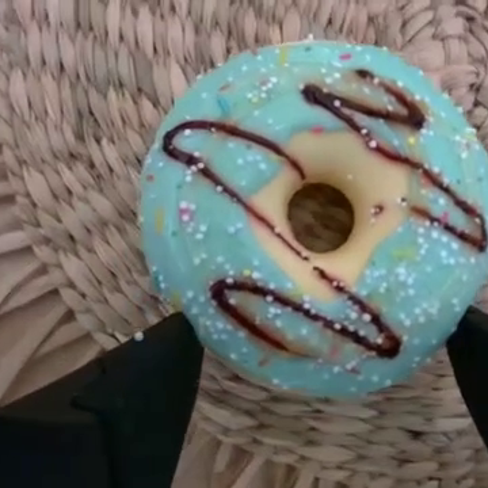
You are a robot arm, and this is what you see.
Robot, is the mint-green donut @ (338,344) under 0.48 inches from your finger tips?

No.

